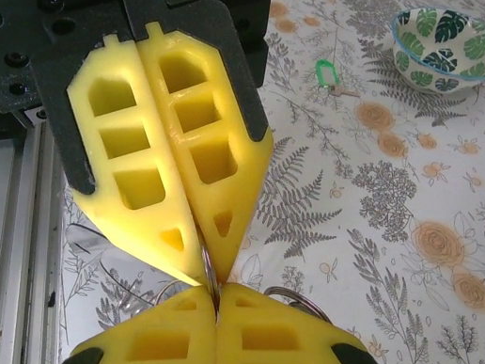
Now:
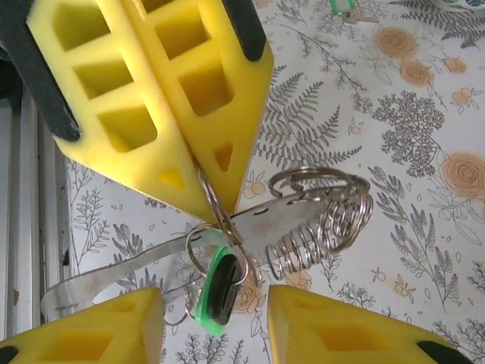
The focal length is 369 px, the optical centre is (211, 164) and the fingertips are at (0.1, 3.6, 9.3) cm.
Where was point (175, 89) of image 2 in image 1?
[185, 158]
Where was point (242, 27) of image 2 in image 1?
[248, 113]
